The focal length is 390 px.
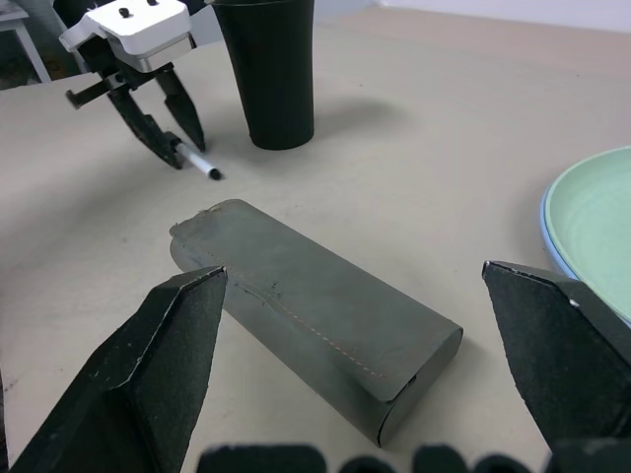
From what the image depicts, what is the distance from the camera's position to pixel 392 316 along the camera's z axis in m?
0.155

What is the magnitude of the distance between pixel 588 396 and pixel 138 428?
74 millimetres

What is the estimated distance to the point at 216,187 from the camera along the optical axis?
295mm

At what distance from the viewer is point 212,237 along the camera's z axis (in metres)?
0.201

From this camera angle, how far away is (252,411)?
163 mm

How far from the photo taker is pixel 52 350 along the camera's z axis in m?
0.196

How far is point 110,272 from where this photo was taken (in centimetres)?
23.5

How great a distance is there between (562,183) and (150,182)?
0.923 ft

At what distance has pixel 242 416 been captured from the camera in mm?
161

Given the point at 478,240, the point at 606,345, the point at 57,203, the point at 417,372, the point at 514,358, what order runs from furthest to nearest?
the point at 57,203, the point at 478,240, the point at 417,372, the point at 514,358, the point at 606,345

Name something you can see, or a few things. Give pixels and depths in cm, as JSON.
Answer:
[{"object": "case", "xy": [315, 314], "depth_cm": 15.8}]

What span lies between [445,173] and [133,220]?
22.4cm

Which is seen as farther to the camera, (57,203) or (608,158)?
(57,203)

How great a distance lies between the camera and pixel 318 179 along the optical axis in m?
0.291

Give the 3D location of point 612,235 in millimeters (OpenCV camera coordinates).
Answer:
(161, 0, 207)

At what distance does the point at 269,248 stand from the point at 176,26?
0.487 ft

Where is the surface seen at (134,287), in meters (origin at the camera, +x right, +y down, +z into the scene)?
(-0.102, 0.030, 0.224)

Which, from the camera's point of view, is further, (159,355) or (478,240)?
(478,240)
